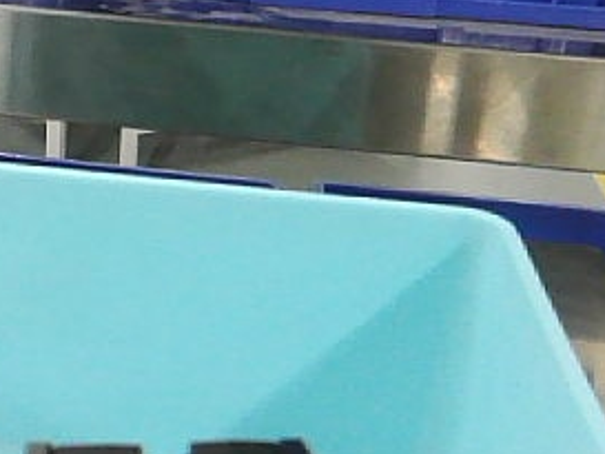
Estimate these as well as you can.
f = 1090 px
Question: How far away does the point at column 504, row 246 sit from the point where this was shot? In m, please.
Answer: 0.324 metres

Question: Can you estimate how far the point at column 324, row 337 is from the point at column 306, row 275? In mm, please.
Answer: 22 millimetres

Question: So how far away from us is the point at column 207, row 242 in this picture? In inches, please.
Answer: 13.5 inches

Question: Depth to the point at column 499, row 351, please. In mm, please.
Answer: 311 millimetres

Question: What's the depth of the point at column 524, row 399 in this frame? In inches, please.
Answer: 11.2 inches

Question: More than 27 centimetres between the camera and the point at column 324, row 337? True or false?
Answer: true

